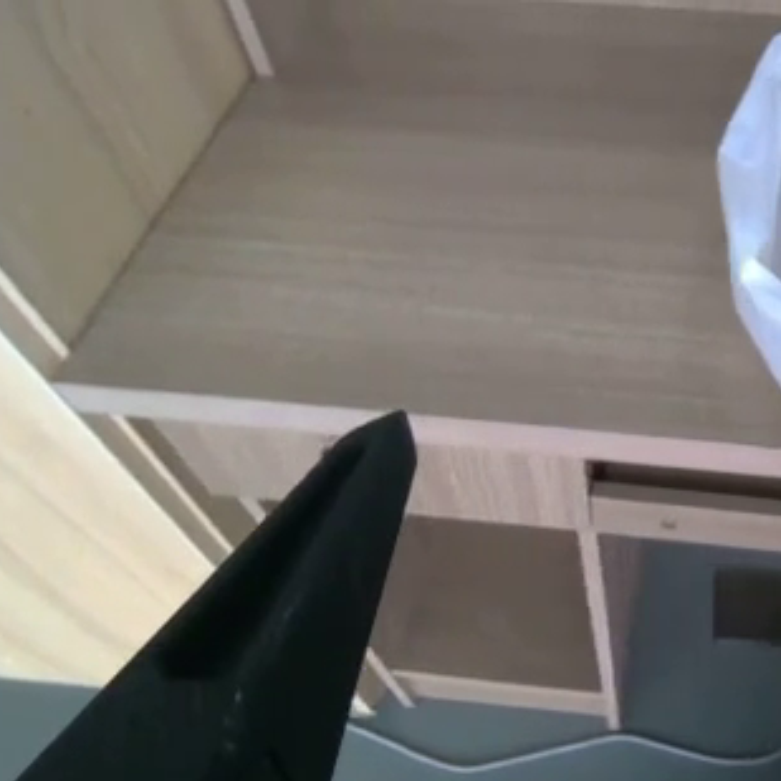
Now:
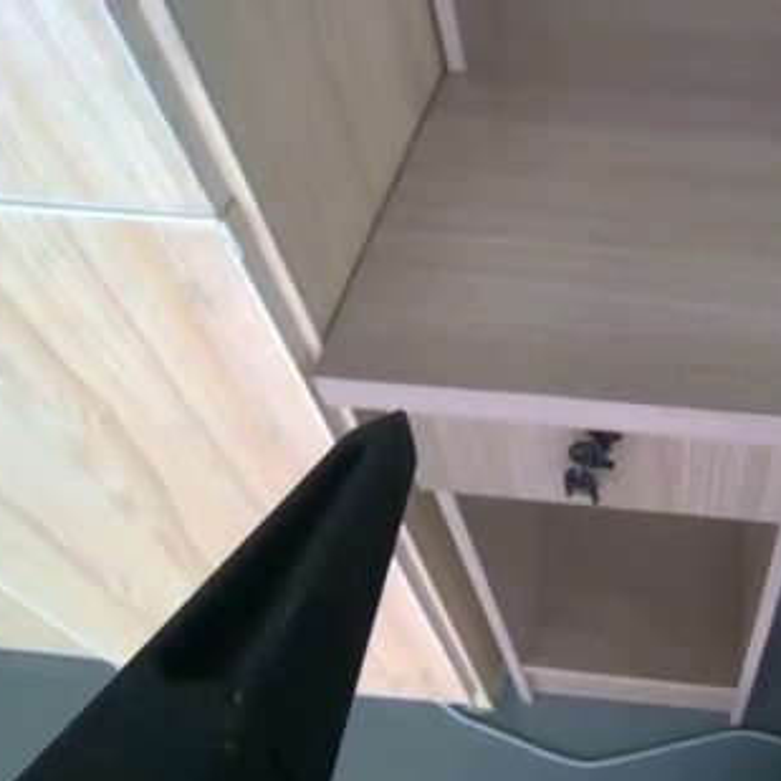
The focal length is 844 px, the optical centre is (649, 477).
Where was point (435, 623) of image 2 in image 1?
hidden
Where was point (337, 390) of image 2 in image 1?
[84, 396]
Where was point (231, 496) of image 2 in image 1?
[24, 498]
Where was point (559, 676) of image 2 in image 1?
[433, 680]
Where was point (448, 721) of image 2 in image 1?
hidden
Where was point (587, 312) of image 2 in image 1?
[340, 317]
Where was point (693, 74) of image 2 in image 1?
[502, 79]
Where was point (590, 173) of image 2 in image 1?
[375, 178]
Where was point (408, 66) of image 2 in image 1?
[191, 72]
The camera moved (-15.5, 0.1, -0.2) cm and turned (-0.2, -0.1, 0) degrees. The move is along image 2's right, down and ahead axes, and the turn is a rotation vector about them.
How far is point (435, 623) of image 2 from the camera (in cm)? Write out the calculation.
In image 1: hidden, so can't triangulate
Depth ≈ 82.4 cm
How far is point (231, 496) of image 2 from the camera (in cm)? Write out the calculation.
In image 1: (24, 498)
Lens distortion: small
With the camera's turn undone = (24, 498) rotated by (0.2, 0.1, 0) degrees = (26, 495)
Disparity in x = 26 - 231 = -205 px
Pixels from centre = 26 - 649 = -623 px
Depth = (focal length * move right - pixels from centre * move ahead) / disparity = (844 * (-15.5) - (-623) * (-0.2)) / (-205) = (-13082 - 124.6) / (-205) = -13206.6 / (-205) = 64.4 cm
